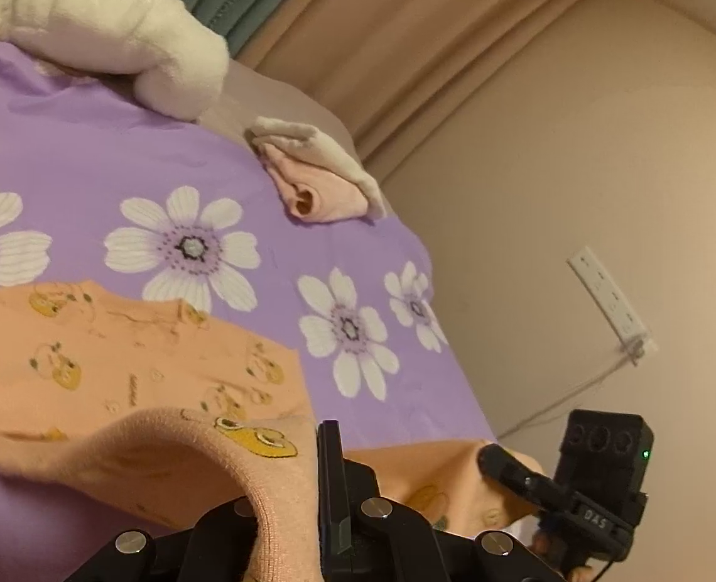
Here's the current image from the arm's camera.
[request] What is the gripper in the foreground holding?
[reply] An orange patterned garment
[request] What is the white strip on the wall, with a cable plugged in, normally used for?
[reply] It is used to supply electricity to devices that are plugged into it.
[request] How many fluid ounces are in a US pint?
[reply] 16 fluid ounces
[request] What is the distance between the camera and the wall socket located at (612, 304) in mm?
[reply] That's 1034 millimetres.
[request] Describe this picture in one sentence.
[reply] A black gripper holds an orange patterned garment spread over a bed with a purple sheet printed with white flowers, while a second black device is at the right near a beige wall.
